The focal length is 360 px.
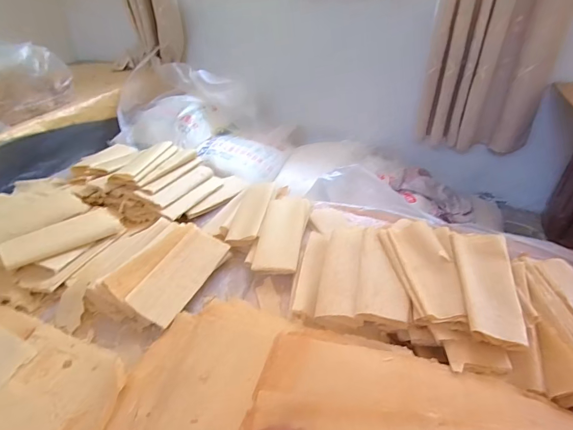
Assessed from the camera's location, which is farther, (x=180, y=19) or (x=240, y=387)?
(x=180, y=19)

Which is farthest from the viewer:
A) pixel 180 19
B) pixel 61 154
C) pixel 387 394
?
pixel 180 19

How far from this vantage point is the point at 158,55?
2.021 meters

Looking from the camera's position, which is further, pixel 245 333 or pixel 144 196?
pixel 144 196

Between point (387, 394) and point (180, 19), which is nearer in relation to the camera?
point (387, 394)

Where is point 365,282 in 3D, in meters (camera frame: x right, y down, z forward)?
(0.163, 0.140, 0.744)

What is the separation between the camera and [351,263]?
2.614 feet

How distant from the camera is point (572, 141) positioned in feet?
5.634

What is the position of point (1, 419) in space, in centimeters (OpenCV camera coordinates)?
(-48.1, 34.4, 60.7)

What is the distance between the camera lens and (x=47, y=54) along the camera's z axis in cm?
149.4

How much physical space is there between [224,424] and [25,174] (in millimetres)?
1450

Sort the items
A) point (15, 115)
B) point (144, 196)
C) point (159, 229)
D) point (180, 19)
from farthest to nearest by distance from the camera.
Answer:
point (180, 19) → point (15, 115) → point (144, 196) → point (159, 229)

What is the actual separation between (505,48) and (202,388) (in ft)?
5.505

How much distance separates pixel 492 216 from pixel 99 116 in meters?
1.982

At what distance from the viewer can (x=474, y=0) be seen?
56.24 inches

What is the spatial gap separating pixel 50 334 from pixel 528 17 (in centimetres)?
189.0

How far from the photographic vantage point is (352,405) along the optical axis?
573mm

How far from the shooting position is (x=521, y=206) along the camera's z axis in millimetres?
2109

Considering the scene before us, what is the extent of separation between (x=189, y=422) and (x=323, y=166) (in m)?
1.281

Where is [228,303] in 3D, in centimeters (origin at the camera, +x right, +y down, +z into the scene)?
(-12.4, 18.9, 76.4)

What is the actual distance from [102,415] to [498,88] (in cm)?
181.2

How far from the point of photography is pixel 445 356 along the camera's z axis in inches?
25.05

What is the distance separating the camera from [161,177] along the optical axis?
44.53 inches
